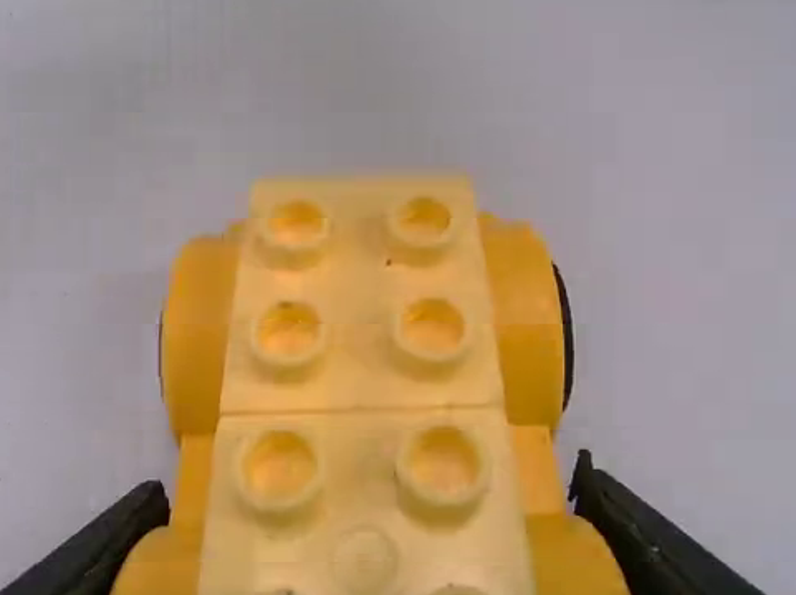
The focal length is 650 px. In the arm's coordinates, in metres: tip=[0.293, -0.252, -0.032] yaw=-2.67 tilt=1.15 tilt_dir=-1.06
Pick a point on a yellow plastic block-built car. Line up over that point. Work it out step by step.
Yellow plastic block-built car: pixel (363, 478)
Spot straight below the gripper: (371, 511)
Error right in the picture ≈ 0.001 m
Error up in the picture ≈ -0.009 m (measured parallel to the ground, though from here the point appears above the landing spot)
Picture right, in the arm's axes = (cos(yaw), sin(yaw)) = (cos(-2.67), sin(-2.67)) = (-0.891, -0.454)
Picture up, in the arm's axes = (-sin(yaw), cos(yaw)) = (0.454, -0.891)
Move = error right · picture right + error up · picture up = 0.001 · (-0.891, -0.454) + (-0.009) · (0.454, -0.891) = (-0.005, 0.008) m
Target = tip + move = (0.293, -0.252) + (-0.005, 0.008) = (0.288, -0.244) m
Distance to move = √((-0.005)² + 0.008²) = 0.009 m
Lined up already (within 0.02 m)? 0.009 < 0.02, so yes
